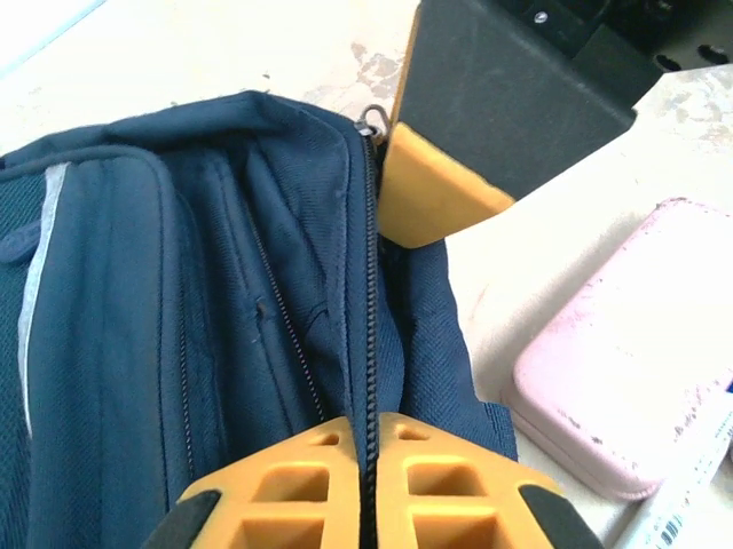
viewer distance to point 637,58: 10.5 cm
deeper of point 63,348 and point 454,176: point 63,348
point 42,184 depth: 17.8 cm
